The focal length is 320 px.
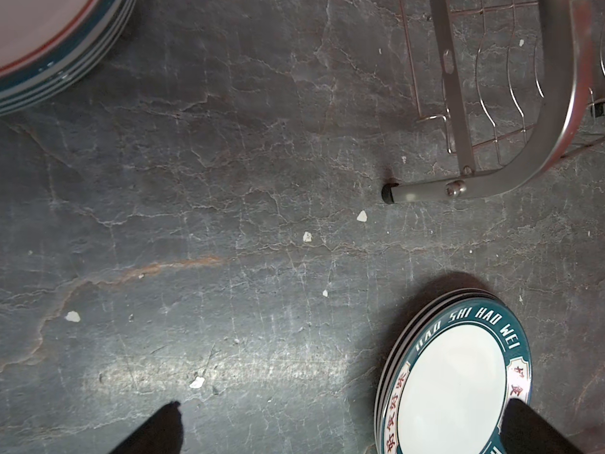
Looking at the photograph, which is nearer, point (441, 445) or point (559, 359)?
point (441, 445)

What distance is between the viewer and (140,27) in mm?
200

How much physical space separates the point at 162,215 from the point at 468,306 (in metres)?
0.245

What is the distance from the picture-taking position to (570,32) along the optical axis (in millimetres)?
106

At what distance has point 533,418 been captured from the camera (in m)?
0.075

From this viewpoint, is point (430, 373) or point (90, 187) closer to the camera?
point (90, 187)

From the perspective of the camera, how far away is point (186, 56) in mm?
208

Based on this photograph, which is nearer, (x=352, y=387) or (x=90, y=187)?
(x=90, y=187)

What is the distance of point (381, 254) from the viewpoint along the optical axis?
26.3 centimetres

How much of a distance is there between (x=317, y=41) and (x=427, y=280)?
20.4 cm

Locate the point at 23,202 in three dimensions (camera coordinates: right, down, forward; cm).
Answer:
(-14.2, -1.2, 18.8)

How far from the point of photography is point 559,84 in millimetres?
114

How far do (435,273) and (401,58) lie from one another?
17.5 cm

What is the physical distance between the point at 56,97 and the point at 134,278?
99mm

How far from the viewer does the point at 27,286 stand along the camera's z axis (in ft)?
0.625

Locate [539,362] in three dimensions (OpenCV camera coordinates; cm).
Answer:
(28.0, 14.9, 34.5)

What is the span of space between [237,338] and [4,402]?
12.0cm

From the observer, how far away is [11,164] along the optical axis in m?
0.186

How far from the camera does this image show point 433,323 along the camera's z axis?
0.811 ft

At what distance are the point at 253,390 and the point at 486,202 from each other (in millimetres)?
262

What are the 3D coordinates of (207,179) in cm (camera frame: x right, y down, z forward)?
(-5.8, -2.8, 21.6)

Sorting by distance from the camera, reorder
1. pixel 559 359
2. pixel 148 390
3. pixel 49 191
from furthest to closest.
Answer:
pixel 559 359 > pixel 148 390 > pixel 49 191

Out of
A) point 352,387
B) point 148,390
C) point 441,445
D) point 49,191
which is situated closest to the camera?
point 49,191
